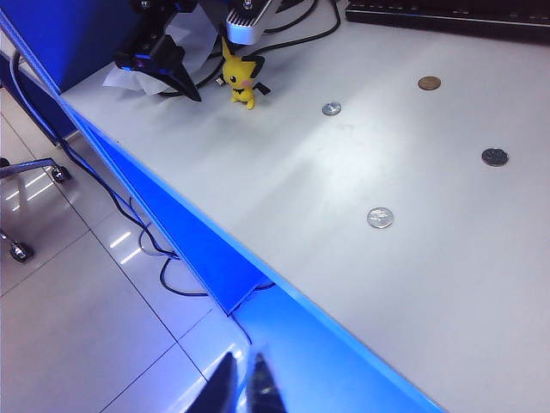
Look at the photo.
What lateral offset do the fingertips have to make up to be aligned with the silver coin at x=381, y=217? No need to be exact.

right 8cm

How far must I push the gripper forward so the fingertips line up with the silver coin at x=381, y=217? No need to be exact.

18cm

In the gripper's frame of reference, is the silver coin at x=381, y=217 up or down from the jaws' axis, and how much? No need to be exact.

down 8cm

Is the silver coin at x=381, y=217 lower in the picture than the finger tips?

no

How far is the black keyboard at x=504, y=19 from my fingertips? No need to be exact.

42cm

